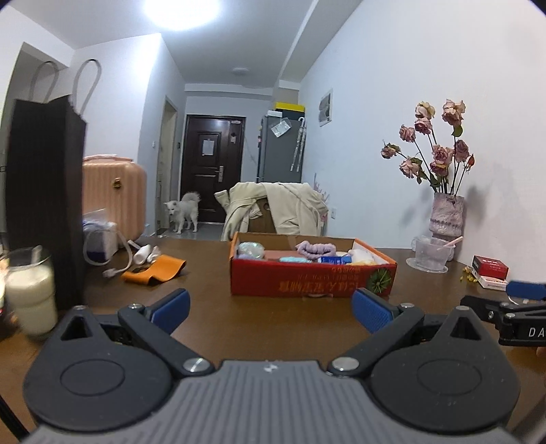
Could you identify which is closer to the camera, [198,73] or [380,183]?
[380,183]

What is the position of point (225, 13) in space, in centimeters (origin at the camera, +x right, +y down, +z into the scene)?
(-49.0, -223.9, 192.5)

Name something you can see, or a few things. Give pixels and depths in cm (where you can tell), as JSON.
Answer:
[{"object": "white dog", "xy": [182, 210], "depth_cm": 372.8}, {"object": "glass cup", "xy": [430, 254]}, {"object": "black paper bag", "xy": [44, 204]}, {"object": "red cardboard box", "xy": [307, 278], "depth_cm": 44.4}, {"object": "orange cloth", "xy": [155, 269], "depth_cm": 48.6}, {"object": "purple scrunchie", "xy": [314, 248], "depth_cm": 61.2}]

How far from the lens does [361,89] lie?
1.568 metres

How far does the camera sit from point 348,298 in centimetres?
45.8

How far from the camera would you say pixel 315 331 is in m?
0.347

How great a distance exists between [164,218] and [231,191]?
10.092 feet

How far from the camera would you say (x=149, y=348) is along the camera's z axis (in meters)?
0.066

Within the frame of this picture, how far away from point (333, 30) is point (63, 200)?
2694 mm

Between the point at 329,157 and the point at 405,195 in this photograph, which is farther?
the point at 329,157

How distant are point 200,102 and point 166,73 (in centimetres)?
154.2

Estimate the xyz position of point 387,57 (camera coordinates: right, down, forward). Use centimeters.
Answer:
(70.4, -104.3, 119.0)

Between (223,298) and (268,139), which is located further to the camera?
(268,139)

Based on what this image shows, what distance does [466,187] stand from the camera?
737 millimetres

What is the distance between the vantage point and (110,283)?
40.7 centimetres

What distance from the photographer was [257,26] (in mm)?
2197

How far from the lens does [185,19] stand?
1973 mm

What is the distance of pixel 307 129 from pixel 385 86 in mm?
1775
